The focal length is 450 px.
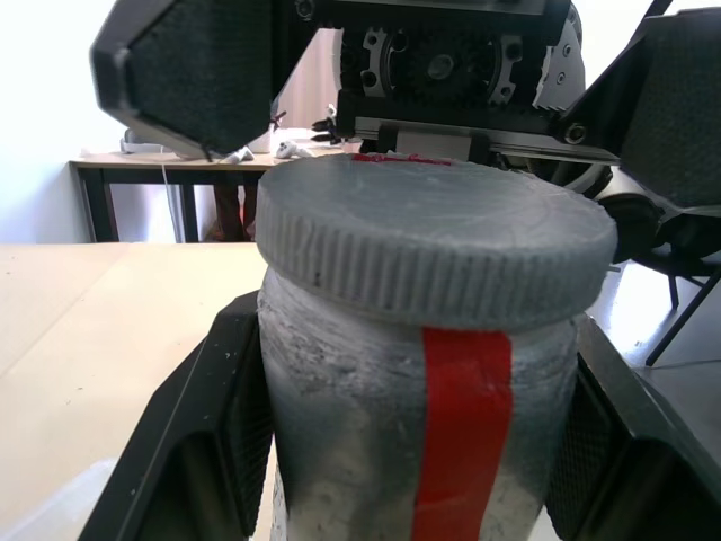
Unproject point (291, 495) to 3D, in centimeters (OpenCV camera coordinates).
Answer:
(-1.1, 3.6, 7.1)

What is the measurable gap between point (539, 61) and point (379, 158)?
0.054 metres

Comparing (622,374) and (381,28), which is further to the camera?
(381,28)

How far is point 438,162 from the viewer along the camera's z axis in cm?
9.6

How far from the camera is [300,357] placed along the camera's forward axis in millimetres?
61

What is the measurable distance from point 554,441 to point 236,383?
0.047 metres

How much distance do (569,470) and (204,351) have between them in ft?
0.196

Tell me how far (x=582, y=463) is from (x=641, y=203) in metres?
0.253

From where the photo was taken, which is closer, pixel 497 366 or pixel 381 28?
pixel 497 366

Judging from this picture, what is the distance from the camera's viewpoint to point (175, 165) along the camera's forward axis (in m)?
1.150

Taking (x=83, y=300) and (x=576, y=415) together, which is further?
(x=83, y=300)

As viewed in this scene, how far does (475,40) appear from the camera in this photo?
0.350 ft

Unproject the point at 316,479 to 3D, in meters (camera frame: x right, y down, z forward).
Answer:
(-0.006, 0.030, 0.065)

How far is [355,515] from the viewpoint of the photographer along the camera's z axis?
0.209 feet

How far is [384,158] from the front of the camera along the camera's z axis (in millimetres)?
91

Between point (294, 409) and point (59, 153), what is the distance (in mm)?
1144

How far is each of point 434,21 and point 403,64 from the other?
0.47 inches

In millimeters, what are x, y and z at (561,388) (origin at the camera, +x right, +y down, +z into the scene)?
(28, 16, 62)

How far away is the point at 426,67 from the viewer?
111mm

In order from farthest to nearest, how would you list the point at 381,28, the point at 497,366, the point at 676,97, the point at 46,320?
the point at 46,320
the point at 381,28
the point at 676,97
the point at 497,366

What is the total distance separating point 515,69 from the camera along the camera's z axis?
111mm

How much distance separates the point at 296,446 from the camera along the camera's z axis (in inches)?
2.57

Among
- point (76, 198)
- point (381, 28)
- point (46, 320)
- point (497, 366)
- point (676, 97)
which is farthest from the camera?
point (76, 198)
